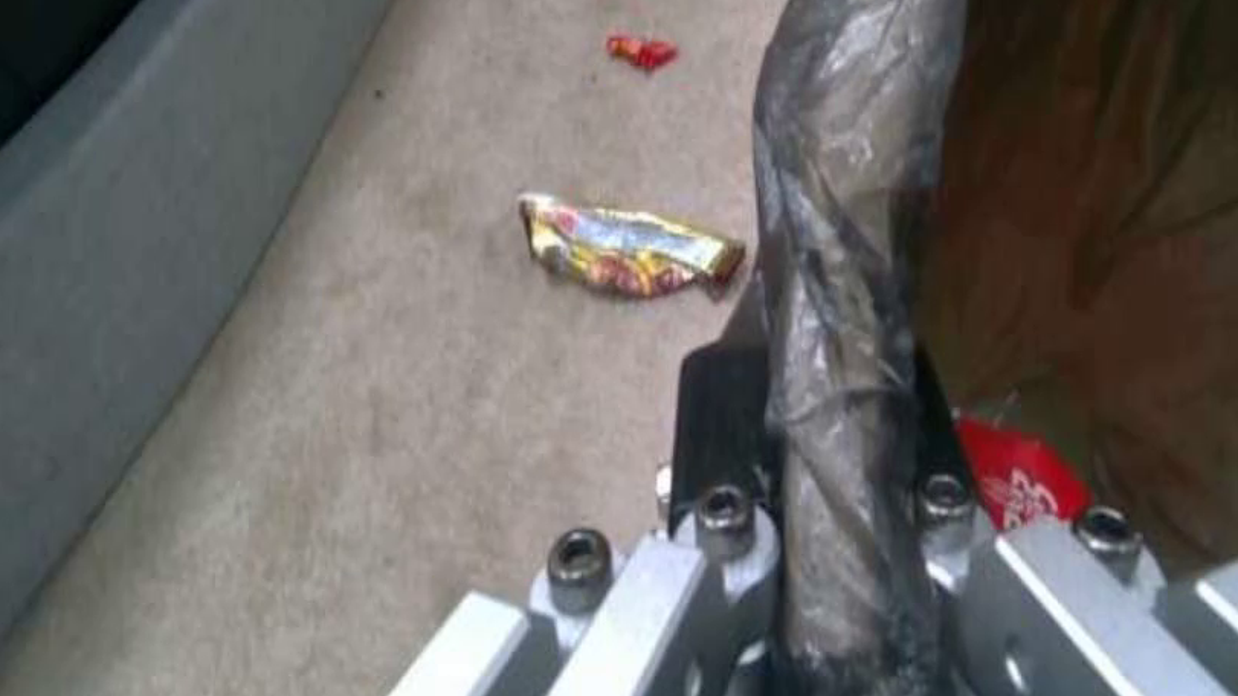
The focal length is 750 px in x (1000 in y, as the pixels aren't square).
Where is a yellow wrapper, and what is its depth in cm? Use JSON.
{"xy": [634, 254], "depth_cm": 68.2}
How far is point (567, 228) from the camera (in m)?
0.687
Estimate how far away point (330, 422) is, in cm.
63.5
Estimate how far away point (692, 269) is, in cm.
67.4
